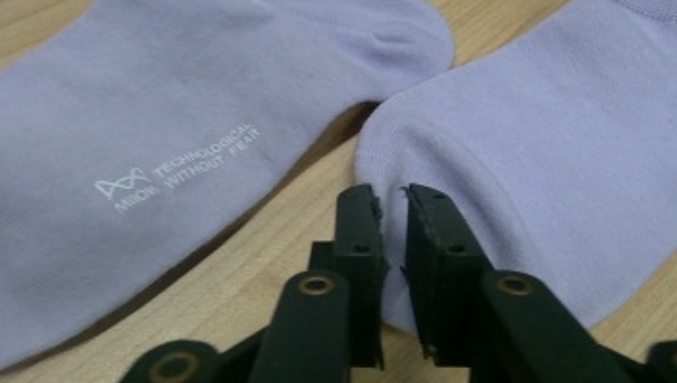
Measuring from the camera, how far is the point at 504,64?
0.132 metres

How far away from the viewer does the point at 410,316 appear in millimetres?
93

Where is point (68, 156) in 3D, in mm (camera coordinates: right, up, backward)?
(-69, 9, -107)

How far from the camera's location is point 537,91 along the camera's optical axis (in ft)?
0.407

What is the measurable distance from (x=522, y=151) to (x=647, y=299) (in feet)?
0.181

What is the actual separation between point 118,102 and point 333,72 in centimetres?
6.2

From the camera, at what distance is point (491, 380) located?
0.211 ft

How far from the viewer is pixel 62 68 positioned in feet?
0.396

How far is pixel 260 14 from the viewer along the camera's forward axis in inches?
5.12

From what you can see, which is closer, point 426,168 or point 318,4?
point 426,168

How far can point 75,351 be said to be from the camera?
97 millimetres

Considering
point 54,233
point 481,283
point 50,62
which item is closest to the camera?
point 481,283

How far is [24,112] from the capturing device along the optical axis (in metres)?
0.113

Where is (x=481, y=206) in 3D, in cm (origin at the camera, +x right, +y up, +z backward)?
(3.4, -0.4, -9.9)

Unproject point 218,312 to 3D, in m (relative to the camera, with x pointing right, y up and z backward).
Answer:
(-0.030, -0.030, -0.103)

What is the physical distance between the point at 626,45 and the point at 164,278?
0.159 metres

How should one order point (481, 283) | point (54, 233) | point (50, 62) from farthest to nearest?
point (50, 62)
point (54, 233)
point (481, 283)

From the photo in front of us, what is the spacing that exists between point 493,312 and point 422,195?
3.3 cm

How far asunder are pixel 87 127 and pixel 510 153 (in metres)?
0.114

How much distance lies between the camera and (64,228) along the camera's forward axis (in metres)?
0.099

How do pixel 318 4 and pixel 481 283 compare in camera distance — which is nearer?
pixel 481 283

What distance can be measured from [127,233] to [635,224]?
0.141 meters
